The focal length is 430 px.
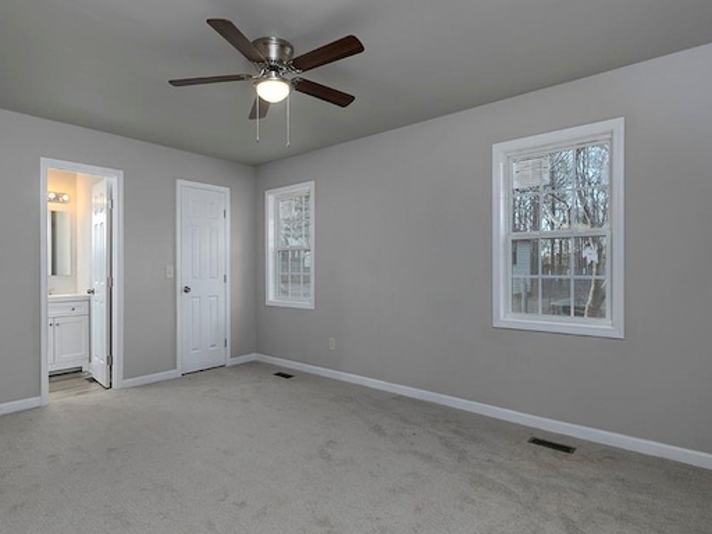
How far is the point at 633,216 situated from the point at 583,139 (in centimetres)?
66

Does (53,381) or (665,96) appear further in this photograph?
(53,381)

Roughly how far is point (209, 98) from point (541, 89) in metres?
2.56

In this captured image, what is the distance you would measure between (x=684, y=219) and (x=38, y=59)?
4.26 m

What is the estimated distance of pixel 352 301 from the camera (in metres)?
4.60

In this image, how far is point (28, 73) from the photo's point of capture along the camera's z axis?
9.26 feet

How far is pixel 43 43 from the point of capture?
8.12 feet

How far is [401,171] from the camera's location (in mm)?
4205

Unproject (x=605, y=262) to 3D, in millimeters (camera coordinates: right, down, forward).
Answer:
(1771, -33, 3215)

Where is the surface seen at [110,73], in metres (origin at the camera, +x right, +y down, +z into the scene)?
(-1.70, -1.34, 2.86)

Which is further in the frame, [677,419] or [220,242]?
[220,242]

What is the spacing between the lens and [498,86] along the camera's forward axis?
3.31m

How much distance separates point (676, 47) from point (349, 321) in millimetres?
3344

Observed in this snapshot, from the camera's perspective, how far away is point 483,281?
369 centimetres

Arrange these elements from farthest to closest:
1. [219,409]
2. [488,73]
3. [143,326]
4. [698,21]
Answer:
[143,326], [219,409], [488,73], [698,21]

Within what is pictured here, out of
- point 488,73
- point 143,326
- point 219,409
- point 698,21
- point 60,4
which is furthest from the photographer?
point 143,326

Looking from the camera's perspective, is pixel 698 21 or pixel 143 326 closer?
pixel 698 21

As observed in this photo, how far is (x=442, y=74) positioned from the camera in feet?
10.1

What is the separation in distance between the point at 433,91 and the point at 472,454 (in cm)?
263

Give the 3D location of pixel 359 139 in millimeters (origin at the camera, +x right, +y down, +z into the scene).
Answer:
(24, -1330, 4527)

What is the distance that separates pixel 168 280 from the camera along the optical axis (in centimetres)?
470

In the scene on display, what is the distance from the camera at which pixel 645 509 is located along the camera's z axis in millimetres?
2305

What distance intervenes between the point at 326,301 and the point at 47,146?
3.08 metres
